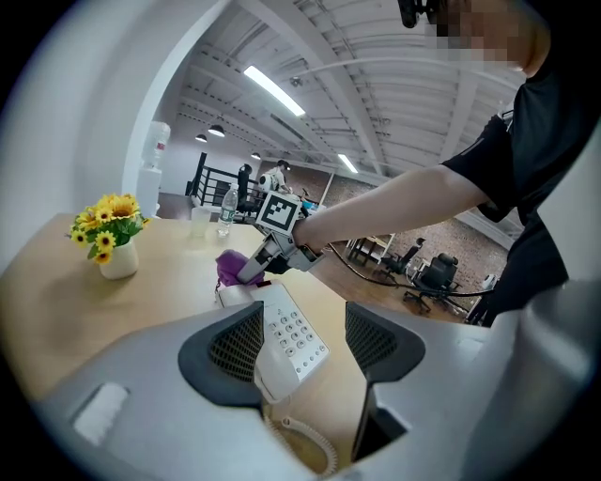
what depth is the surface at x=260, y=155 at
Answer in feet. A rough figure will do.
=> Approx. 18 feet
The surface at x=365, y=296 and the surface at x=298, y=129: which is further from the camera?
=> The surface at x=298, y=129
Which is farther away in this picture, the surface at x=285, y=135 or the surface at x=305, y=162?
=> The surface at x=305, y=162
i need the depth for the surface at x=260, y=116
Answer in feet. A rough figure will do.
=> Approx. 11 feet
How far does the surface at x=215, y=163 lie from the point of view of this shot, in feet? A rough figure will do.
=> Approx. 15 feet
